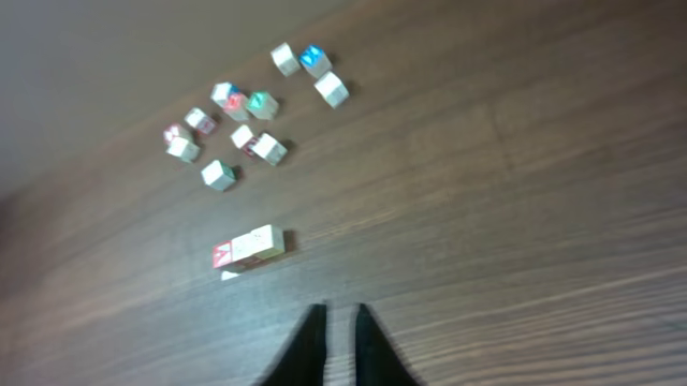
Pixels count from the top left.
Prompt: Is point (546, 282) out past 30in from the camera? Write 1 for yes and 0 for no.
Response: 0

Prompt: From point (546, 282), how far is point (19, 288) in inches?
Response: about 34.3in

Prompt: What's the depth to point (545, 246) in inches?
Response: about 12.8in

